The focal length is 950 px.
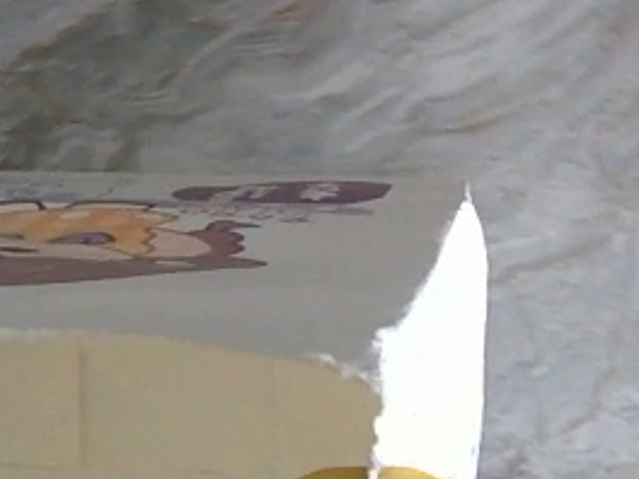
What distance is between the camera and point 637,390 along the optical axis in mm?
351

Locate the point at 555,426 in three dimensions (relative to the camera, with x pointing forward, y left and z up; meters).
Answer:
(0.355, -0.088, -0.069)

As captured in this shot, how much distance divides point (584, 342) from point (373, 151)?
0.10 metres

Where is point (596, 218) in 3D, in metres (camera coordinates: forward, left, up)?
(0.349, -0.103, 0.008)

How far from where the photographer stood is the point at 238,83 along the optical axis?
35.9cm

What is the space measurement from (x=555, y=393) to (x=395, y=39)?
14.4 centimetres

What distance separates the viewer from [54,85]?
1.201ft

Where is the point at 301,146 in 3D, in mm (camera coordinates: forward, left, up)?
(358, 7, 36)

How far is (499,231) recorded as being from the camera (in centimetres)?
35.3

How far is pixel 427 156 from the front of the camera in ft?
1.16

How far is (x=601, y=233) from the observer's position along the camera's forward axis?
0.35 meters

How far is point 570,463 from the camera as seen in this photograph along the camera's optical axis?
1.167 feet

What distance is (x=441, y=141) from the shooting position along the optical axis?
35.3 cm

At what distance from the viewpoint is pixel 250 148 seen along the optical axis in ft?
1.18
